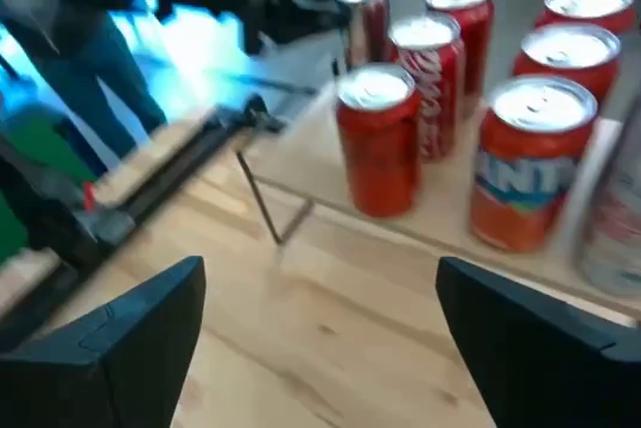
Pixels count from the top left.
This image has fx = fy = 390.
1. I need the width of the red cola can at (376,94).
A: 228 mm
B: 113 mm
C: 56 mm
C
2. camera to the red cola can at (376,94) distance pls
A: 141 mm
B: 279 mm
B
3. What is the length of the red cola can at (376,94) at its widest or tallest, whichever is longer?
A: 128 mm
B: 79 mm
A
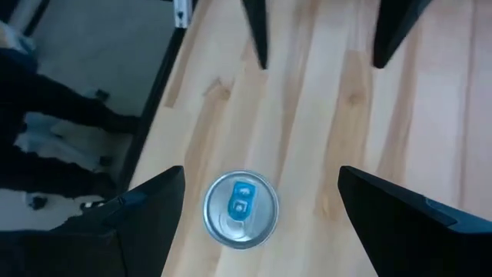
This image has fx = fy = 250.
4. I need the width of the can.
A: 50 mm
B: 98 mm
A
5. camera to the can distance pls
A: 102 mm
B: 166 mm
B
